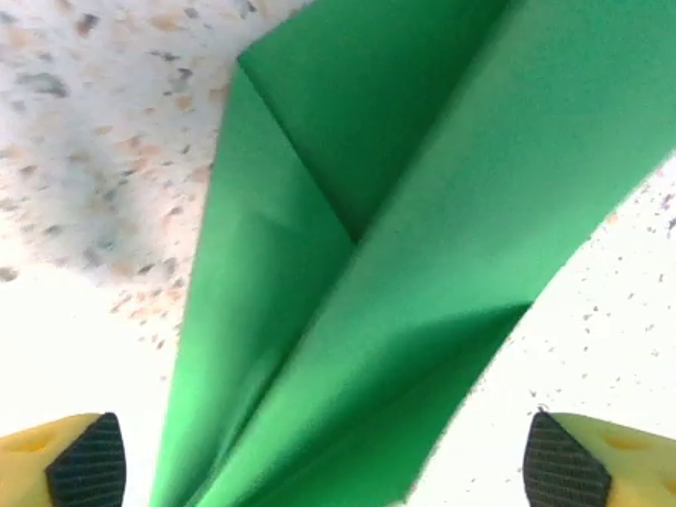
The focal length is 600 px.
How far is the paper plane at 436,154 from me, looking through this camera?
approximately 11.7 cm
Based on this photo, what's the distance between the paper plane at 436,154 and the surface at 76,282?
approximately 7.4 cm
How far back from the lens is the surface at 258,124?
approximately 11.2 cm
